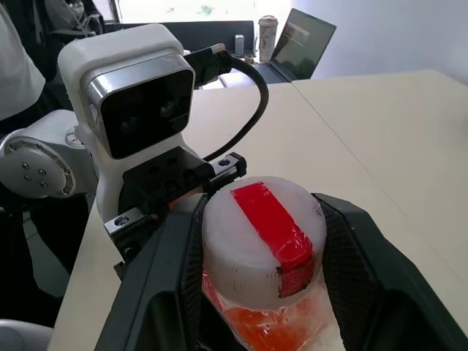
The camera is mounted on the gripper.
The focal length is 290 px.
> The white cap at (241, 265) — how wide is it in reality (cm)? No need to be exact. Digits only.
3
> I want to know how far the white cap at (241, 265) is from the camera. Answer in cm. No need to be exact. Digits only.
8
